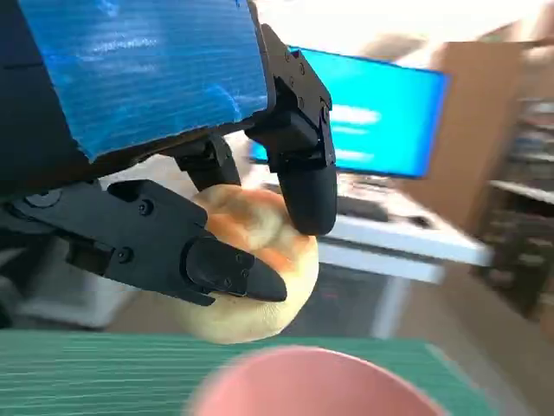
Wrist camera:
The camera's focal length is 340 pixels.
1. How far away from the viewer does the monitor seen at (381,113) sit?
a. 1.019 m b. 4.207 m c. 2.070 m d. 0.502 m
a
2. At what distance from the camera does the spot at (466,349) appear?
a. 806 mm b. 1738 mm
b
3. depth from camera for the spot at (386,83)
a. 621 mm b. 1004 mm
b
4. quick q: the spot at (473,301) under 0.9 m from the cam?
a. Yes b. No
b
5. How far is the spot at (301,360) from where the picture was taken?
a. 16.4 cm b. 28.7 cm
b
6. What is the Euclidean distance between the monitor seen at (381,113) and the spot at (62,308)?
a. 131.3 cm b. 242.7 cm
a
